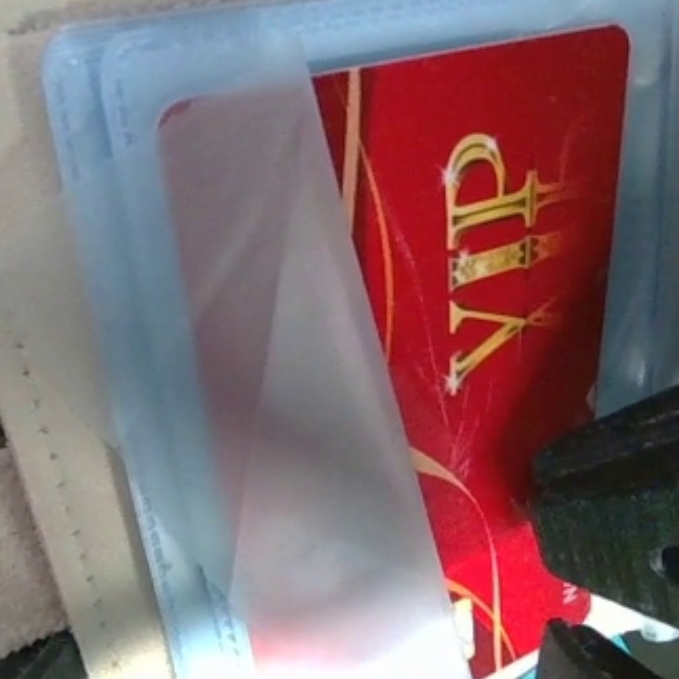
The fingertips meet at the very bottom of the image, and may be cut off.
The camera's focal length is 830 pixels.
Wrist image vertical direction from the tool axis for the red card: up
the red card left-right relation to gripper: right
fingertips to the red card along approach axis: 16 mm
